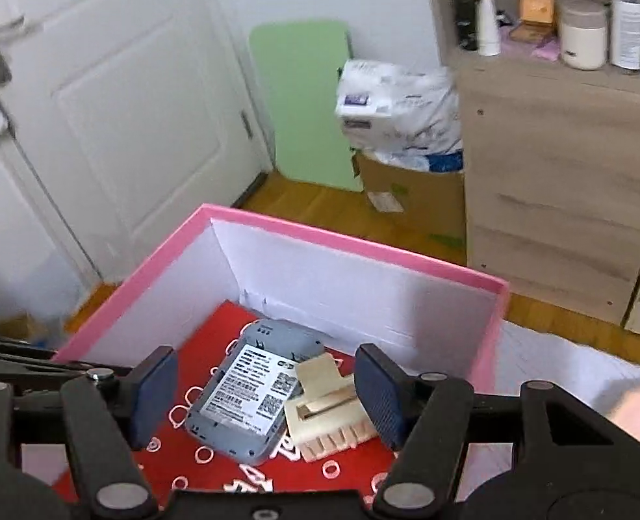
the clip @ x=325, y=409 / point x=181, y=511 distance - 223 mm.
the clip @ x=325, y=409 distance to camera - 269 mm.
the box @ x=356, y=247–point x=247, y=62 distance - 1472 mm.
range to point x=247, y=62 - 1552 mm.
